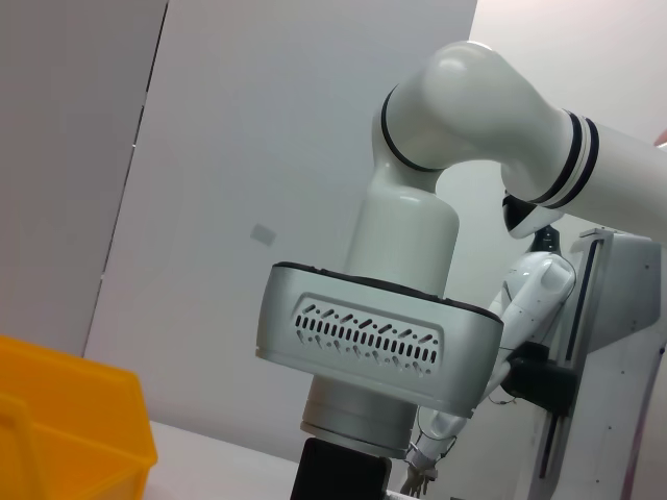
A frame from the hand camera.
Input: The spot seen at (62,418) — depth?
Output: 0.52 metres.
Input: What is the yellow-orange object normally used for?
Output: It is a bin used for holding or storing things.
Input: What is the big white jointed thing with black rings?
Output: It is a robot arm.
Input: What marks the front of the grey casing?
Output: It has rows of small slots and slanted holes.
